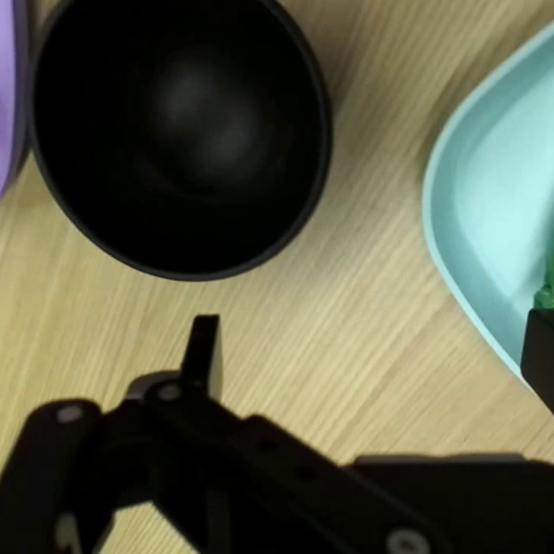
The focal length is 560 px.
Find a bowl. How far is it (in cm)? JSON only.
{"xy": [178, 154], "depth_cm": 26.7}
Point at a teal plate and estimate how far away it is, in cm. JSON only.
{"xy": [485, 177], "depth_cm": 25.4}
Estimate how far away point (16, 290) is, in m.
0.34
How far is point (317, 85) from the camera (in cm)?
19.2
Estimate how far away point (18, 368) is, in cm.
35.9
